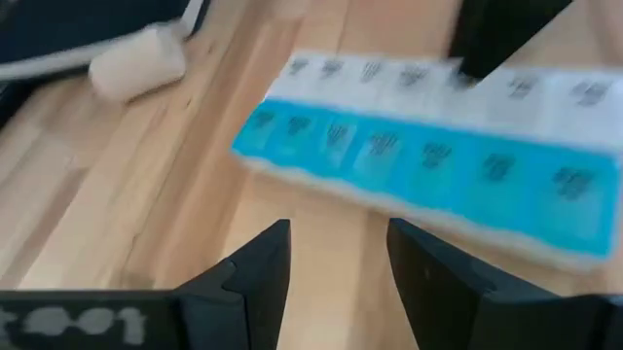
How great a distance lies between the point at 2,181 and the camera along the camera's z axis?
341 mm

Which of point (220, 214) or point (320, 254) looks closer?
point (320, 254)

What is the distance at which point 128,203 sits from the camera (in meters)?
0.252

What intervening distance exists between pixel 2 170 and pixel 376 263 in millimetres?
433

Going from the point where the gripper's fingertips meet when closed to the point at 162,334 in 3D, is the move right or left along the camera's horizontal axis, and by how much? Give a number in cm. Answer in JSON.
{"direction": "left", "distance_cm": 2.7}

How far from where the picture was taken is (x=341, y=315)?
0.155 meters

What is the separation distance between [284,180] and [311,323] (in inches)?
3.58

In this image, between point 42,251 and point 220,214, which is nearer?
point 220,214

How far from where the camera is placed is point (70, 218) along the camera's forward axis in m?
0.268

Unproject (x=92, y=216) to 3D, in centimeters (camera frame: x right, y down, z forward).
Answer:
(-18.3, 3.2, 25.9)

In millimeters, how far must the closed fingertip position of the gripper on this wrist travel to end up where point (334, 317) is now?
68

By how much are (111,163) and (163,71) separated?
0.100 meters

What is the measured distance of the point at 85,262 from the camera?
0.769 feet

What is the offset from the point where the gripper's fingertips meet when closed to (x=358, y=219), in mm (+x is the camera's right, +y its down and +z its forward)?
(15, 4, 69)

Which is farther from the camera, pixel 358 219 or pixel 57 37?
pixel 57 37

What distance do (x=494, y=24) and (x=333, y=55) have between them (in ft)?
0.494

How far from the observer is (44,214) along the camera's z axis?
0.283m

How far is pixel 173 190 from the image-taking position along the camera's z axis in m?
0.243

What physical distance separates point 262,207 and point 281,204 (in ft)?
0.046

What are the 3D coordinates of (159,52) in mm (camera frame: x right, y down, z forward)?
(-147, -120, 296)

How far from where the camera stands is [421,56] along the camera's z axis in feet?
0.747

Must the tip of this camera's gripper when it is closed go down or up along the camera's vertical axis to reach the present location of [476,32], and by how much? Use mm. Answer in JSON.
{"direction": "up", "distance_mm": 81}

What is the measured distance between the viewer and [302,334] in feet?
0.512

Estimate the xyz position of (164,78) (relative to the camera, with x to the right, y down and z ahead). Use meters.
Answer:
(-0.147, -0.098, 0.307)

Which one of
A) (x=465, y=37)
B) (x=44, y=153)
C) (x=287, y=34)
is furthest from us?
(x=44, y=153)

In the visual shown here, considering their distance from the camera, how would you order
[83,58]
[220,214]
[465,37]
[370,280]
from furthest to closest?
[83,58] → [220,214] → [370,280] → [465,37]

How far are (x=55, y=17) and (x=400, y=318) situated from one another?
0.444 metres
